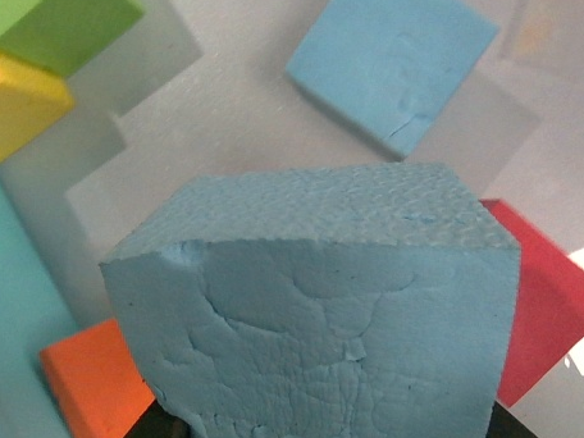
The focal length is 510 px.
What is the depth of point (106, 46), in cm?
28.8
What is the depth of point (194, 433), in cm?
8.0
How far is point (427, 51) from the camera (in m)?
0.20
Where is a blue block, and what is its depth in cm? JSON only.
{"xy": [391, 48], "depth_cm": 19.8}
